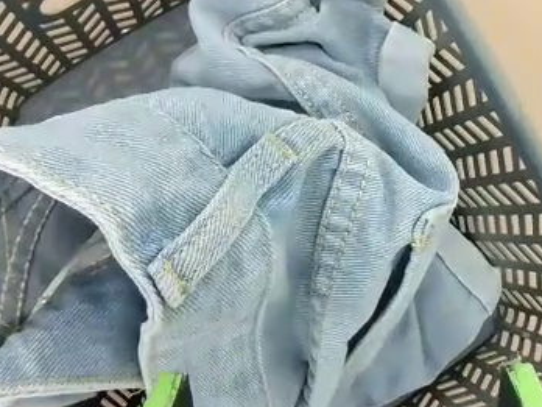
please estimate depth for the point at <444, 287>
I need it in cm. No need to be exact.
31 centimetres
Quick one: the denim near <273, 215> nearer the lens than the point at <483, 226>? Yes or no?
yes
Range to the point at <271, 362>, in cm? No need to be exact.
19 centimetres
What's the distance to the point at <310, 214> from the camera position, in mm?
173 millimetres
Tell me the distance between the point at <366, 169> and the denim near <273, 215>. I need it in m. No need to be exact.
0.04 metres
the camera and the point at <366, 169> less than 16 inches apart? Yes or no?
yes
